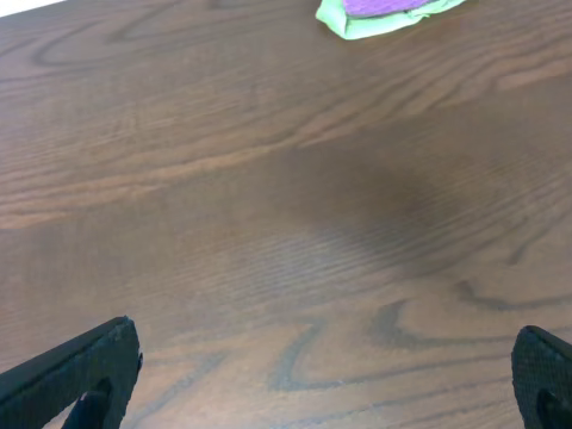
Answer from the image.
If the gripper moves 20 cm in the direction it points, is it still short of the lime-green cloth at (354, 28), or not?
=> Yes
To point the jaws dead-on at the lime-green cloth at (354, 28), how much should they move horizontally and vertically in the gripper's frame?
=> 35 mm to the right, 81 mm up
